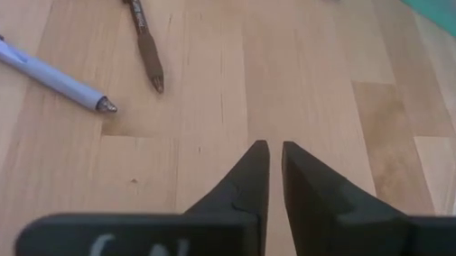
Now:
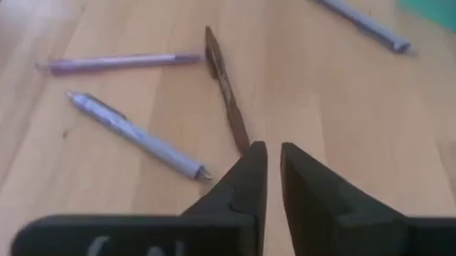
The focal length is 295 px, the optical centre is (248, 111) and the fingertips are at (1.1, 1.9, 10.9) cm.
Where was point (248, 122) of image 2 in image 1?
[162, 52]
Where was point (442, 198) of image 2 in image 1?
[353, 135]
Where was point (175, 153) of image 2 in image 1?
[71, 82]
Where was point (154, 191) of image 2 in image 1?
[44, 124]
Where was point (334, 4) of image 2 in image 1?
out of view
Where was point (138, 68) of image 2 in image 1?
out of view
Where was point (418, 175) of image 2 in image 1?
[333, 112]
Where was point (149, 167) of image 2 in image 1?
[36, 96]
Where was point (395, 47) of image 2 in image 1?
out of view
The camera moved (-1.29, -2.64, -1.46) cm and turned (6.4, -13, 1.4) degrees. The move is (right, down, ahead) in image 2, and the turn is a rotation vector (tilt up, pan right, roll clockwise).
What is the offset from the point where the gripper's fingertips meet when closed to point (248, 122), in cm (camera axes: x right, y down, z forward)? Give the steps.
Match in image 1: (162, 52)
Lens distortion: small
Without the rotation = (162, 52) rotated by (-6.4, 13, -1.4) degrees = (231, 89)
Parallax in y = 89 - 122 = -33 px
Pixels from centre = 89 - 111 = -22 px
Depth = (focal length * move down - pixels from centre * move ahead) / parallax = (295 * (-2.64) - (-22) * (-1.46)) / (-33) = (-778.8 - 32.12) / (-33) = -810.92 / (-33) = 24.6 cm
Right of the camera = (x - centre x) * depth / focal length = (248 - 248) * 24.6 / 295 = 0.0 cm
Down from the camera = (y - centre y) * depth / focal length = (122 - 111) * 24.6 / 295 = 0.9 cm
From the fingertips = (right, down, depth) - fingertips = (0.0, 0.9, 24.6) - (1.1, 1.9, 10.9) = (-1.1, -1.0, 13.7) cm
Is that point where the fingertips would close? no
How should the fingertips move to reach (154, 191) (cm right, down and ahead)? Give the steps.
Match in image 1: (44, 124)
Lens distortion: small
Without the rotation = (44, 124) rotated by (-6.4, 13, -1.4) degrees = (130, 158)
Parallax in y = 158 - 191 = -33 px
Pixels from centre = 158 - 111 = 47 px
Depth = (focal length * move down - pixels from centre * move ahead) / parallax = (295 * (-2.64) - 47 * (-1.46)) / (-33) = (-778.8 - (-68.62)) / (-33) = -710.18 / (-33) = 21.5 cm
Right of the camera = (x - centre x) * depth / focal length = (154 - 248) * 21.5 / 295 = -6.9 cm
Down from the camera = (y - centre y) * depth / focal length = (191 - 111) * 21.5 / 295 = 5.8 cm
From the fingertips = (right, down, depth) - fingertips = (-6.9, 5.8, 21.5) - (1.1, 1.9, 10.9) = (-8.0, 3.9, 10.6) cm
Is that point where the fingertips would close? no
